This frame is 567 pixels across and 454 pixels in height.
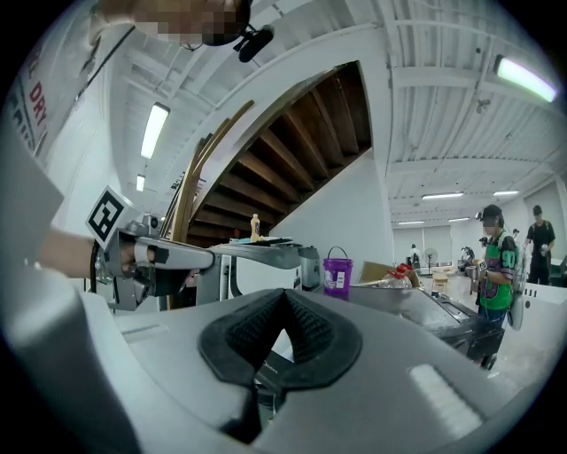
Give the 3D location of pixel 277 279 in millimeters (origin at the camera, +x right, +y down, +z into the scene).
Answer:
(-45, 301, 669)

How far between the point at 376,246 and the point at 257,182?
163.2cm

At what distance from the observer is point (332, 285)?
0.638 meters

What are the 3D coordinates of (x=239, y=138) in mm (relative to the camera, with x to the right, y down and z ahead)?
(-409, -735, 1024)

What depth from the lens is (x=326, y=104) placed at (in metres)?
1.006

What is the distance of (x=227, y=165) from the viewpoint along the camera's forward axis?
1033mm

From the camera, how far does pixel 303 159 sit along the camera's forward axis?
1465 millimetres

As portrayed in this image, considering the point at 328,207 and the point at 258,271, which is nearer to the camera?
the point at 258,271

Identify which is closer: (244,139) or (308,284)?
(244,139)

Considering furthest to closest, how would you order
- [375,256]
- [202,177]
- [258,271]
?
[202,177] → [375,256] → [258,271]

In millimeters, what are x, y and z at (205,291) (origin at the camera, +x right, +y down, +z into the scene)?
(-511, 437, 720)

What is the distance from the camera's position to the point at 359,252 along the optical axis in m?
1.537

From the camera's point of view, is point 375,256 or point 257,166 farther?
point 375,256

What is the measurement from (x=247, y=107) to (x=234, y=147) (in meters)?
0.452

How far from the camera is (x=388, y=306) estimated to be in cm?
39.8

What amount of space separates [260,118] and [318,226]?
4.786ft

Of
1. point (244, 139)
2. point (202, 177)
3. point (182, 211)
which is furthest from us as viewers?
point (202, 177)

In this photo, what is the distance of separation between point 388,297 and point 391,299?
0.030m

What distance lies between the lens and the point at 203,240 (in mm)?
1693

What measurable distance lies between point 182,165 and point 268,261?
8.720 ft

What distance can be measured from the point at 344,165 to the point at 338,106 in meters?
0.847

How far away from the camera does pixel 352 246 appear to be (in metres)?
1.590

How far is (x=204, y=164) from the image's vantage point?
52.75 inches
